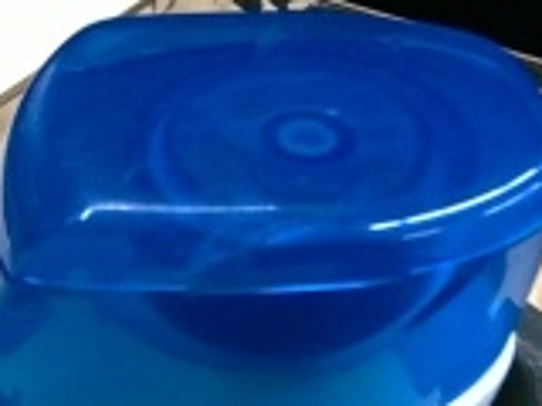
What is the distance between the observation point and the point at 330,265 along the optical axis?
0.195ft

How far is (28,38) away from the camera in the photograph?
15.71 inches

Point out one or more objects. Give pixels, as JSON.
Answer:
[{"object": "bottle", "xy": [259, 329]}]

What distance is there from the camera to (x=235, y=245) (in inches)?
2.30

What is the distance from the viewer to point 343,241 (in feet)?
0.194

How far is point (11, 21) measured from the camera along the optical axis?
411mm
